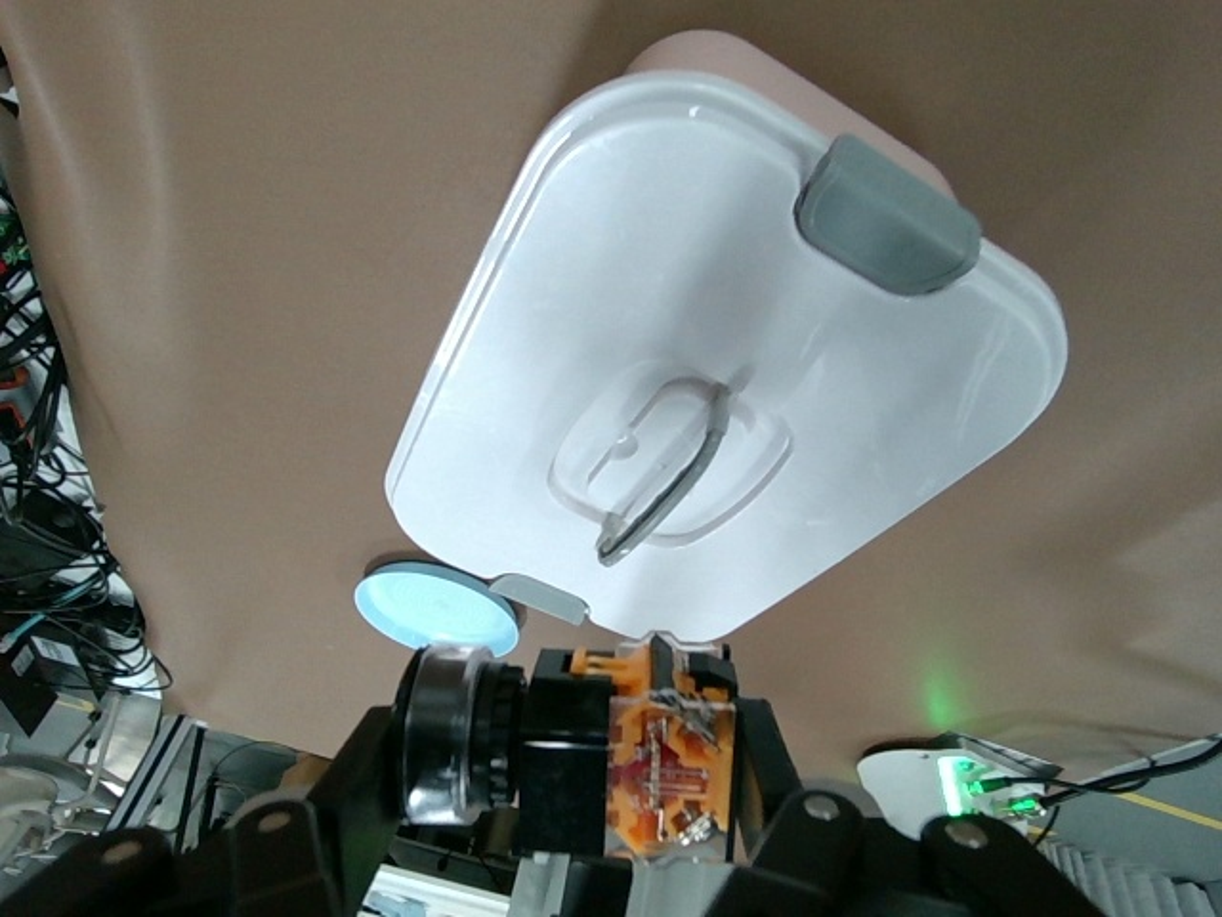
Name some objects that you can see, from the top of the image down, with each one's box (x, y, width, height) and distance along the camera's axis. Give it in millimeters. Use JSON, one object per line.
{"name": "white plastic container", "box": [386, 73, 679, 567], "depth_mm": 339}
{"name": "light blue round lid", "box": [353, 562, 166, 95], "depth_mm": 826}
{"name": "white electronic device", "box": [857, 747, 203, 94], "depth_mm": 887}

